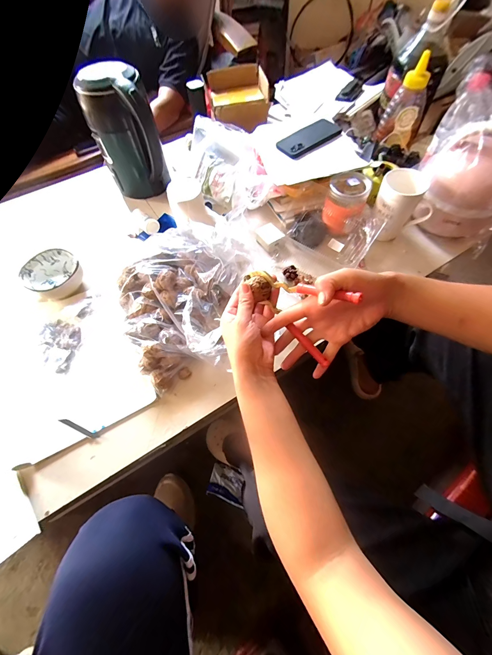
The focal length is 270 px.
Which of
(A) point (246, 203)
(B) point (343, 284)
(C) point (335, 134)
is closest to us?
(B) point (343, 284)

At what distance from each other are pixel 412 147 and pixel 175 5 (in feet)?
3.358

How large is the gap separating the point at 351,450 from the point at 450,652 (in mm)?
743

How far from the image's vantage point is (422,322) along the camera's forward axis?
0.343 meters

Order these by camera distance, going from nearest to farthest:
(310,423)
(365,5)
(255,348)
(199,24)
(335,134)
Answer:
1. (255,348)
2. (335,134)
3. (310,423)
4. (199,24)
5. (365,5)

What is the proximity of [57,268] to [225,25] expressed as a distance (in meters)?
1.105

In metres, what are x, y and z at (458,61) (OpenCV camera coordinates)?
(0.850, -1.063, 1.090)

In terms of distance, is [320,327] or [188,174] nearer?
[320,327]

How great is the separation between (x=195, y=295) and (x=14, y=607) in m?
0.879

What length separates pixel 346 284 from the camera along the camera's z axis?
30.7 centimetres

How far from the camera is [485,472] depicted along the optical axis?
1.434ft

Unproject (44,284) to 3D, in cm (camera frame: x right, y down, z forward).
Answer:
(-40.8, -8.7, 55.2)

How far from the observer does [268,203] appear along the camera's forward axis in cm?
67.7

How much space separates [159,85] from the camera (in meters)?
1.002

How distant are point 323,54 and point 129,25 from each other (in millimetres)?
913

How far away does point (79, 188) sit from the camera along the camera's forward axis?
0.768 meters

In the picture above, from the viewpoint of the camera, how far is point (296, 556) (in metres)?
0.267

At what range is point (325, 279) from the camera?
306 mm

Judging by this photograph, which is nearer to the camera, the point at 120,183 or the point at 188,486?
the point at 120,183

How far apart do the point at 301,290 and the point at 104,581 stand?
399mm

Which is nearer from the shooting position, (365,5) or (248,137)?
(248,137)

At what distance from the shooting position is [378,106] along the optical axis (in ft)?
2.483

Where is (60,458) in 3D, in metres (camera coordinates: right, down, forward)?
(-0.286, 0.203, 0.420)
